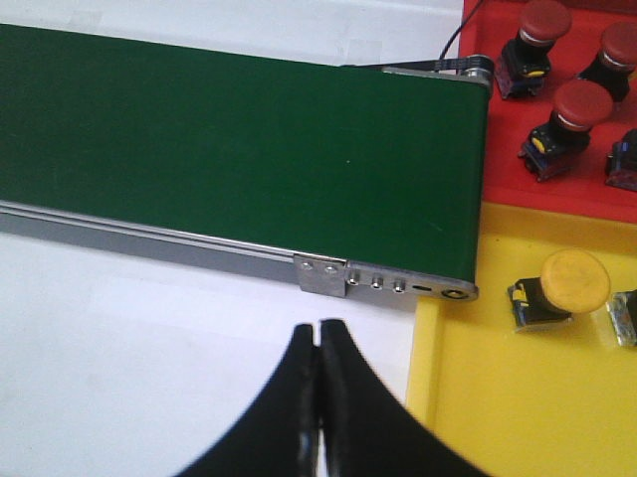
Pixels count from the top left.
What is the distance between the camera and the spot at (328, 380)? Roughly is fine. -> 88 mm
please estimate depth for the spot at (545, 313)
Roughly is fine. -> 311 mm
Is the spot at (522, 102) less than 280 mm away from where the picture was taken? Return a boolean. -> false
